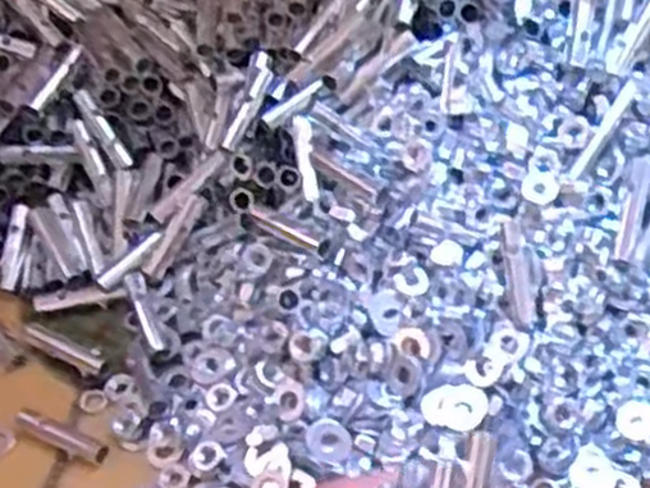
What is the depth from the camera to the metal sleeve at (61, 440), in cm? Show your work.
Edge pixels: (15, 416), (104, 459)
True size parallel to the image plane ≈ 4.3 cm
Size in the image = √((104 - 15)² + (459 - 416)²) = 99 px
Focal length ≈ 970 px
Distance = focal length × true size / size in the image = 970 × 4.3 / 99 = 42.1 cm
